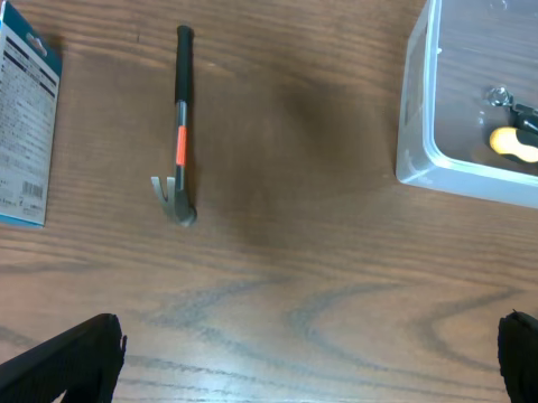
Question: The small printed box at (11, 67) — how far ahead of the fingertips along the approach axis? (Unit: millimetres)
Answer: 197 mm

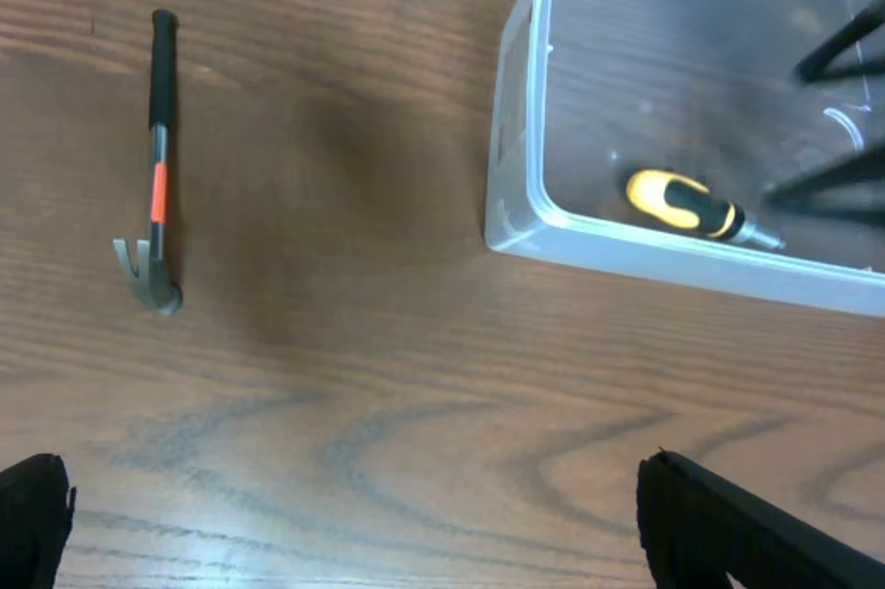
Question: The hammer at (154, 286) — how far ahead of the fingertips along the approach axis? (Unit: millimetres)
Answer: 194 mm

